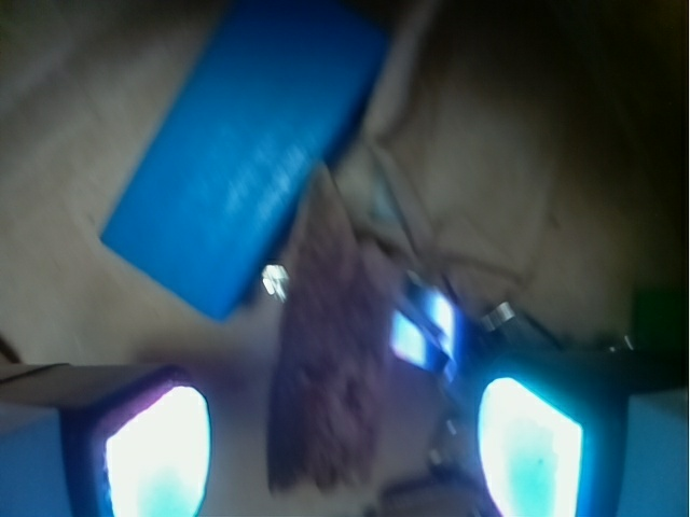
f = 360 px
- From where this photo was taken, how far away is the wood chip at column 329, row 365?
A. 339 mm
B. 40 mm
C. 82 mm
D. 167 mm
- C. 82 mm
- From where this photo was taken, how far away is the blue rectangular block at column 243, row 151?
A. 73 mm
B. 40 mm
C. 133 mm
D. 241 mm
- A. 73 mm
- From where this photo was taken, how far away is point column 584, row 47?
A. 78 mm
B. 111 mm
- A. 78 mm
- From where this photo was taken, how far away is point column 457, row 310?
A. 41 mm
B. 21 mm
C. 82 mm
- C. 82 mm
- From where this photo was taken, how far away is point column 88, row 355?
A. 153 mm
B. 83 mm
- B. 83 mm
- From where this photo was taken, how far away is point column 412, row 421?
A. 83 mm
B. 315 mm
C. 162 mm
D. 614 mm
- A. 83 mm
